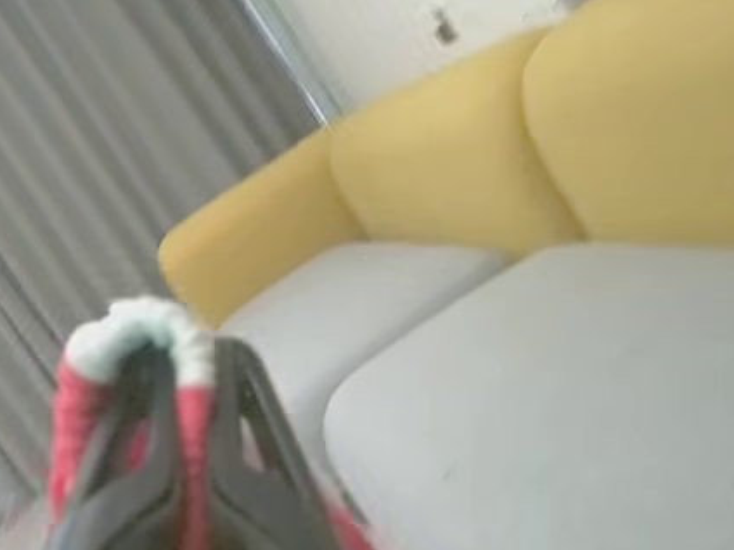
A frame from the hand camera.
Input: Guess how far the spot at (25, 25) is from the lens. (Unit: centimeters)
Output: It's 322.4 centimeters away.
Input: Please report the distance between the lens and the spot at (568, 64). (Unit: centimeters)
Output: The camera is 140.9 centimeters from the spot at (568, 64).
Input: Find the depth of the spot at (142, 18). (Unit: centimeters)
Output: That's 336.7 centimeters.
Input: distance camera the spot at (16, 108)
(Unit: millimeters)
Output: 3222 millimeters.
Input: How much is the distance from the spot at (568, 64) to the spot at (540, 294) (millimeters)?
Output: Around 362 millimeters.
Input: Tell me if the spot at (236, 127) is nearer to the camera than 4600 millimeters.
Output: Yes.
